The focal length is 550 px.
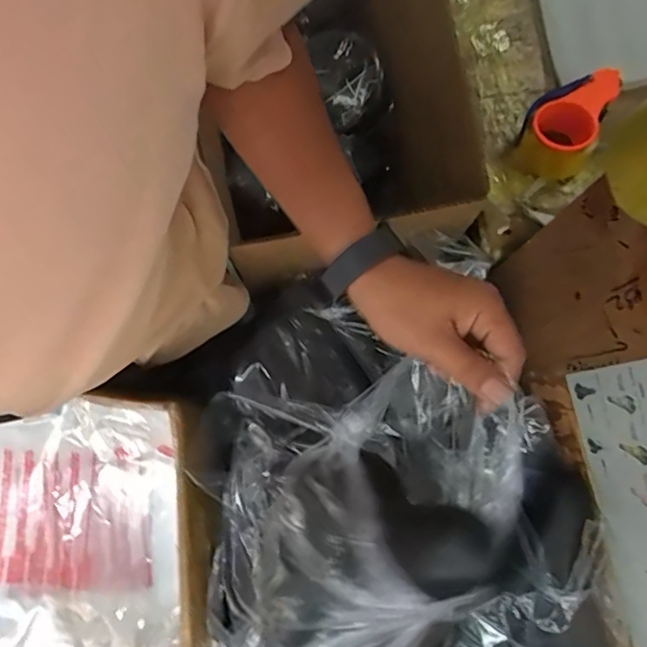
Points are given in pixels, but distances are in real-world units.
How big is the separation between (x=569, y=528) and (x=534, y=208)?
393 millimetres

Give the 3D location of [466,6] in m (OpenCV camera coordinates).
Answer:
(0.205, -0.456, 0.799)

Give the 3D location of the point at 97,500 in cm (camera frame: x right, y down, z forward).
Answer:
(-26.8, 21.0, 65.7)

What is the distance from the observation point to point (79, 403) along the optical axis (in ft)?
2.161

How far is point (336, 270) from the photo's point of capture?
401mm

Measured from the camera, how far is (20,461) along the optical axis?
2.196 ft

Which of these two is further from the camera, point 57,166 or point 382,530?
point 382,530

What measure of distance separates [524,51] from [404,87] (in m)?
0.170

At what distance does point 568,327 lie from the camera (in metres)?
0.586

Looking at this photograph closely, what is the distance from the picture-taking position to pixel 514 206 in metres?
0.735

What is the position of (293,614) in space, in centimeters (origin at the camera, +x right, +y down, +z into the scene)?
(-2.4, 22.8, 43.6)

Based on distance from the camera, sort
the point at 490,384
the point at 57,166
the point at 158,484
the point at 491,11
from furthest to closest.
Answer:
the point at 491,11 → the point at 158,484 → the point at 490,384 → the point at 57,166

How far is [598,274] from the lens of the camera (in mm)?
519

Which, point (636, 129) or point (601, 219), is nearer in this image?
point (636, 129)

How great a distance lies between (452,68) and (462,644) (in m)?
0.653

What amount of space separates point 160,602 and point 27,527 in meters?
0.183

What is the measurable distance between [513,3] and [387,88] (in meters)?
0.206

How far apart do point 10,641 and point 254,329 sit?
0.451m

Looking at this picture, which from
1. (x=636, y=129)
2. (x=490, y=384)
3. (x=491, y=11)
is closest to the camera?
(x=636, y=129)

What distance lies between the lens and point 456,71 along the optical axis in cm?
65.7

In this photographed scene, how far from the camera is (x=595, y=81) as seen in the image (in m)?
0.685

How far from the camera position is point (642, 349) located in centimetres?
47.4
